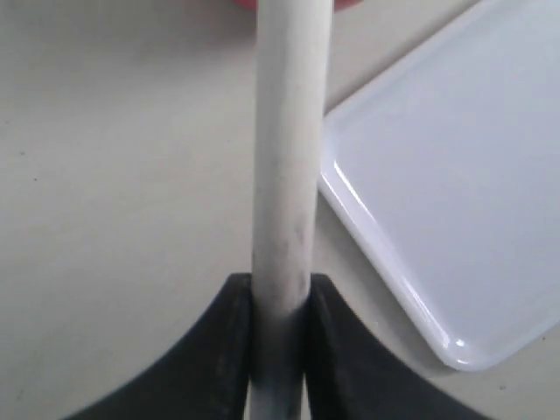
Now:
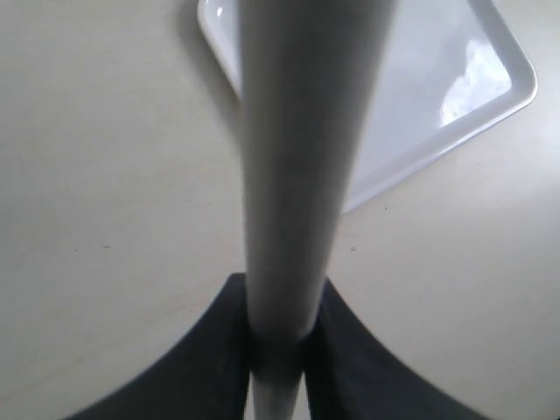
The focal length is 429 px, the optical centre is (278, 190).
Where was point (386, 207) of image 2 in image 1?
[544, 339]
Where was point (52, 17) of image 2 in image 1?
[153, 202]
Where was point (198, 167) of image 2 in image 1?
hidden
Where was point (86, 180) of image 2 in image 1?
hidden
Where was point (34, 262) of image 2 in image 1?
out of view
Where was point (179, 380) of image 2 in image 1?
on the gripper
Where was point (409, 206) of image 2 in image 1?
out of view
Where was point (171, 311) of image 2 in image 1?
out of view
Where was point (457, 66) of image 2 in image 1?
out of view
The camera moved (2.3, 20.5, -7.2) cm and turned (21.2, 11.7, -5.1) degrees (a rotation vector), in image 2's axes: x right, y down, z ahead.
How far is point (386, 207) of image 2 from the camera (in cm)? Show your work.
In image 1: (544, 339)
Lens distortion: small
Without the rotation = (544, 339) rotated by (-21.2, -11.7, 5.1) degrees = (457, 548)
Parallax in y = 548 - 207 = 341 px
Pixels from centre = 548 - 190 = 358 px
Depth = (focal length * move down - pixels from centre * move ahead) / parallax = (429 * 20.5 - 358 * (-7.2)) / 341 = (8794.5 - (-2577.6)) / 341 = 11372.1 / 341 = 33.3 cm
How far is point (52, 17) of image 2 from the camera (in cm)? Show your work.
In image 1: (153, 202)
Lens distortion: small
Without the rotation = (153, 202) rotated by (-21.2, -11.7, 5.1) degrees = (25, 362)
Parallax in y = 362 - 17 = 345 px
Pixels from centre = 362 - 190 = 172 px
Depth = (focal length * move down - pixels from centre * move ahead) / parallax = (429 * 20.5 - 172 * (-7.2)) / 345 = (8794.5 - (-1238.4)) / 345 = 10032.9 / 345 = 29.1 cm
